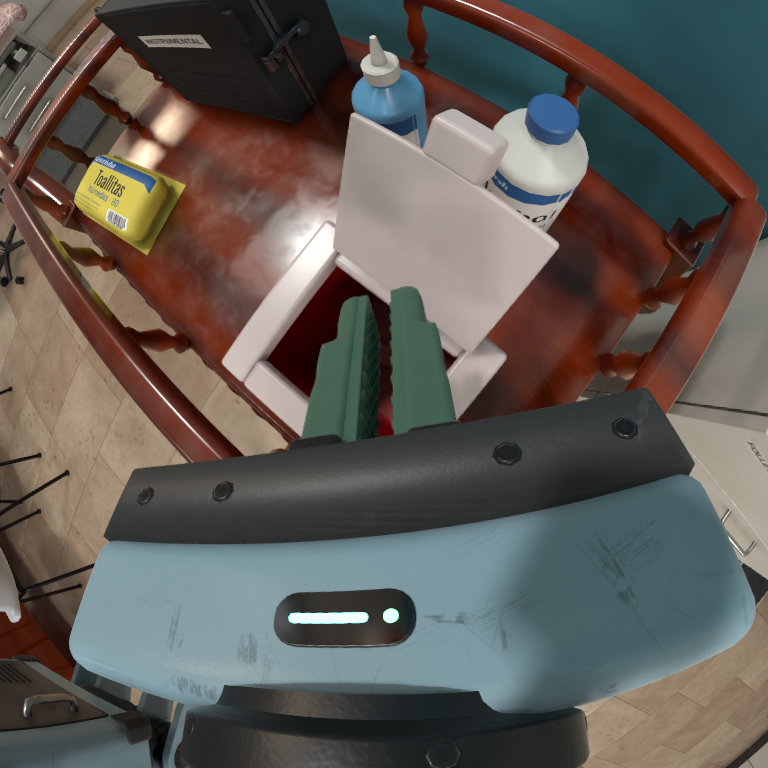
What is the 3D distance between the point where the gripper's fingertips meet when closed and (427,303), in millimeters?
61

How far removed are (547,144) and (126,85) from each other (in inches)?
84.13

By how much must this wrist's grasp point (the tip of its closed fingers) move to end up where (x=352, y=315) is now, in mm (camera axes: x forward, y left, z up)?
(-18, 11, -4)

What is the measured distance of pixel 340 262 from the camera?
0.226 m

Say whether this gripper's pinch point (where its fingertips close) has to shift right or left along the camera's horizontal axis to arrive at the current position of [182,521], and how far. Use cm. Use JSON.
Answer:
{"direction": "left", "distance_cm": 3.7}

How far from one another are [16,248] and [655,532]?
2.296 metres

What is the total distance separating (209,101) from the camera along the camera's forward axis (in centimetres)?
38.0

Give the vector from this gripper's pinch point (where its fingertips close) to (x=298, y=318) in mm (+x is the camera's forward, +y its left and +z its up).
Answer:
(134, 64, 21)

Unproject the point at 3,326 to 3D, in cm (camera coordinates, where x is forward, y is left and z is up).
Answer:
(137.4, 201.5, 30.4)

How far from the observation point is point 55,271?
0.282 meters

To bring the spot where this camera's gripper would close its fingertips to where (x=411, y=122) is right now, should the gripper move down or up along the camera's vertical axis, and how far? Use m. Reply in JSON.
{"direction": "up", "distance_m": 0.171}

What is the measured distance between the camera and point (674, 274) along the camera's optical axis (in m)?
0.347

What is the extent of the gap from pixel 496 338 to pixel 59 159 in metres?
1.817

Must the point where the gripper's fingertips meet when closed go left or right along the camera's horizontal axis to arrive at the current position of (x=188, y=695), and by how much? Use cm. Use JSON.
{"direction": "left", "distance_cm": 2.8}

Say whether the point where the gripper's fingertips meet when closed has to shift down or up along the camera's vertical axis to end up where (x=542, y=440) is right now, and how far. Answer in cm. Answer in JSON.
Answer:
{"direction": "down", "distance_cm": 3.6}

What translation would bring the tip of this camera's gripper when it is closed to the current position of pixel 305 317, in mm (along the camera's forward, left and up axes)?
(143, 60, 24)

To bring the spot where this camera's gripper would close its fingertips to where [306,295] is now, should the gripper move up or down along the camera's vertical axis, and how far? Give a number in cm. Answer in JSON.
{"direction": "up", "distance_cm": 2.7}

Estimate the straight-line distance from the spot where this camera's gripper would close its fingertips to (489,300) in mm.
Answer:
54

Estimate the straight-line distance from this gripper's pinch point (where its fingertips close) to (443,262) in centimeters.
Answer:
4.7

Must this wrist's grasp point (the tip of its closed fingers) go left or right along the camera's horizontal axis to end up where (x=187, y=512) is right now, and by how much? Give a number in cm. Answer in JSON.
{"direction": "left", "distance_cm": 3.7}
